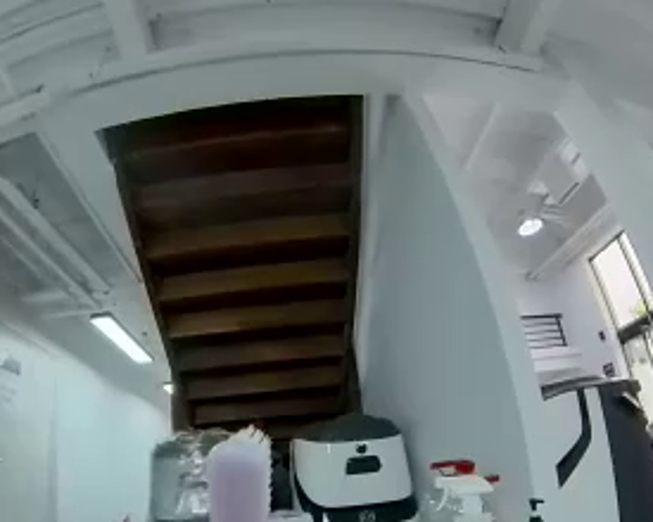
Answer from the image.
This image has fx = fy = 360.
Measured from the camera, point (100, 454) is 2.9 metres away.
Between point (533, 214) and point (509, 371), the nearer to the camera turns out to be point (509, 371).
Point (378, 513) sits 1.3 metres from the camera.
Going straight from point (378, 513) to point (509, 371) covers 0.8 metres.
